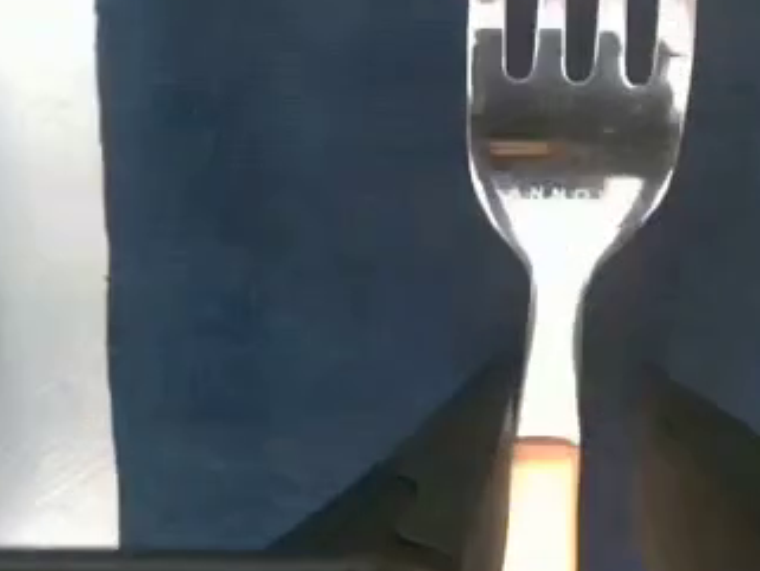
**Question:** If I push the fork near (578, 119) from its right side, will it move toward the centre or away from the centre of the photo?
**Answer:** toward the centre

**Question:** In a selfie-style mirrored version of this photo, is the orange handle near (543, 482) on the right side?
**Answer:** no

